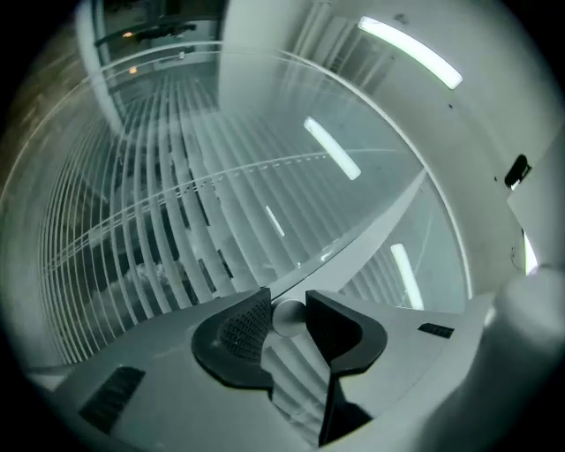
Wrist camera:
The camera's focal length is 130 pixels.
1. What's the range from the camera to the surface at (331, 199)?
0.219 meters.
2. Give the depth of the strip located at (371, 229) relative to the camera.
0.177 meters.
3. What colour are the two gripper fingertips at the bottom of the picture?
The two gripper fingertips are black.
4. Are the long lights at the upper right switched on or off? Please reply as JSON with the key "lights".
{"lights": "on"}
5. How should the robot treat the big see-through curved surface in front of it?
Move slowly and avoid knocking it.
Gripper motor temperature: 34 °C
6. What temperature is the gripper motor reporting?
The gripper motor is reporting 34 °C.
